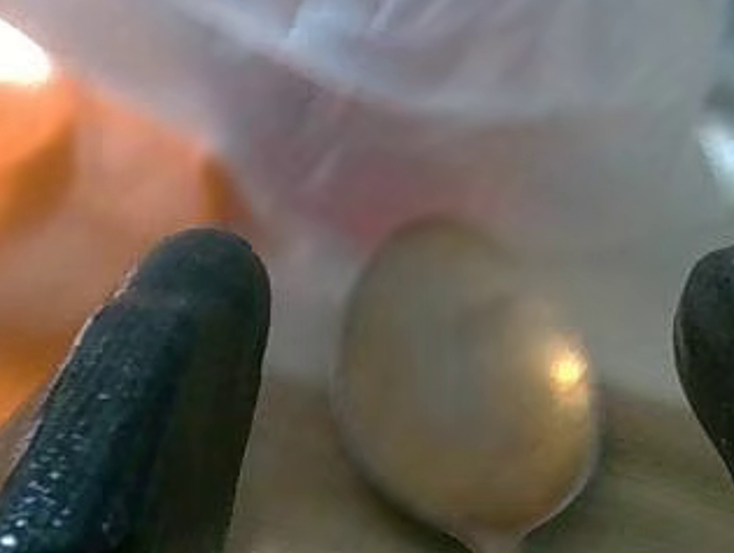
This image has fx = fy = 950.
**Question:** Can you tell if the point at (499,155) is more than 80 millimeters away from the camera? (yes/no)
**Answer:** yes

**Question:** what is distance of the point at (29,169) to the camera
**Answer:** around 180 millimeters

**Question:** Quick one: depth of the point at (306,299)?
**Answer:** around 169 millimeters

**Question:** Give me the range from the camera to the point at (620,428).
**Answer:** around 153 millimeters

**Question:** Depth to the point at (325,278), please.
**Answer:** around 174 millimeters

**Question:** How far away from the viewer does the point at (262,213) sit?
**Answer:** around 173 millimeters

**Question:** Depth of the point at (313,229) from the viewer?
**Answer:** around 175 millimeters

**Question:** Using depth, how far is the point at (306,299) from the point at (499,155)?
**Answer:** around 43 millimeters

